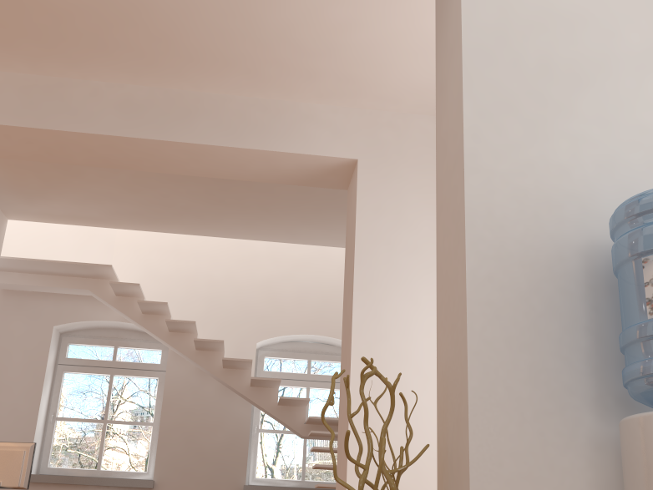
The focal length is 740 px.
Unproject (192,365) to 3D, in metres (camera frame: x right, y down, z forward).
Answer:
(-1.52, 1.37, 8.39)

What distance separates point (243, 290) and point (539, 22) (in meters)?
6.55

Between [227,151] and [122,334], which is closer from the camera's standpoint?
[227,151]

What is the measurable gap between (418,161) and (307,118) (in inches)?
32.5

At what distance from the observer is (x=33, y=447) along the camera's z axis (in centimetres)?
612

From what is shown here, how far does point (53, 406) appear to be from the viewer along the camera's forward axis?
27.5 ft

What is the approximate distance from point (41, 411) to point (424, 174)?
538 cm

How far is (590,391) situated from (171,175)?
15.9 ft

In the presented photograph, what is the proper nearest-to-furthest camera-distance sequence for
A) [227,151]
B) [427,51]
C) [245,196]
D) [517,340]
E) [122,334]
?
[517,340] → [427,51] → [227,151] → [245,196] → [122,334]

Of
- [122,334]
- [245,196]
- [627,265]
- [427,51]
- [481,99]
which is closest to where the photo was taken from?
[627,265]

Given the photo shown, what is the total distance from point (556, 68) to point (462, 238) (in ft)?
2.36

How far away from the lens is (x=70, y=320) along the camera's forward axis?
8.41 metres

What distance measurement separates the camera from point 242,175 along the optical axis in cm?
541

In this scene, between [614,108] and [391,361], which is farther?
[391,361]

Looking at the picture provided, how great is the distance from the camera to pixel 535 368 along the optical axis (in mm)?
2138

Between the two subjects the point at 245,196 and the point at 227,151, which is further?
the point at 245,196

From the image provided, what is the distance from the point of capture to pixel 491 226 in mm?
2285

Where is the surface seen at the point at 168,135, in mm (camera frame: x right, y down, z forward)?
(-1058, -730, 4989)

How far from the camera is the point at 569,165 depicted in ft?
7.86

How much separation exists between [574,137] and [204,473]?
6.59 meters

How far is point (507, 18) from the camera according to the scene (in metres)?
2.58

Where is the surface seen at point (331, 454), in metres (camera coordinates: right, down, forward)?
(0.02, 0.58, 2.03)

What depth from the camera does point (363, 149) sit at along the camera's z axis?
5124mm
